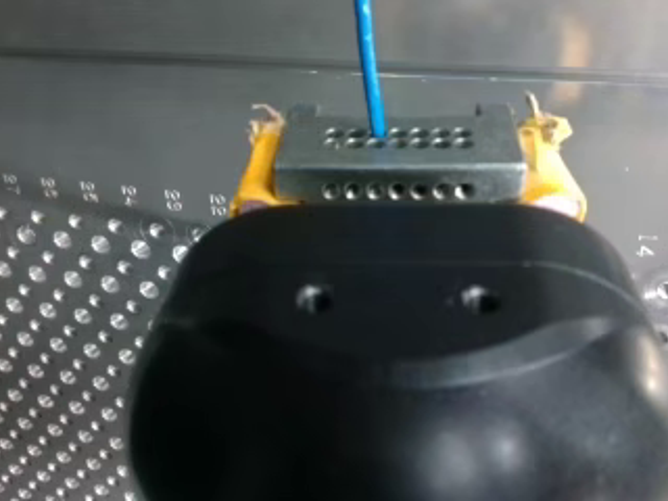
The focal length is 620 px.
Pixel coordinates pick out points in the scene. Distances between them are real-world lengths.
**Let me check the distance from the spot at column 40, row 84 to the spot at column 593, row 322. No need to be exact.**
10 inches.

**Let me check the distance from the spot at column 251, row 454 to the spot at column 462, row 312. No need to be exact.**
1 inch.

**Let me check the distance from the spot at column 145, row 330 to the spot at column 193, row 49. No need to be exact.**
5 inches.

**From this vantage point, how far off is the spot at column 251, row 454? No need to be exact.**
3 inches.

**Distance from camera to the spot at column 593, row 322: does it exceed 7 inches?**
No.

**Could you check if the spot at column 193, row 49 is closer to the camera than 21 inches?**
Yes.

**Along the viewing direction, how far away is the spot at column 145, row 330? No need to be exact.**
12 inches.

**Farther one, the spot at column 389, row 247 or the spot at column 40, row 84?**
The spot at column 40, row 84.

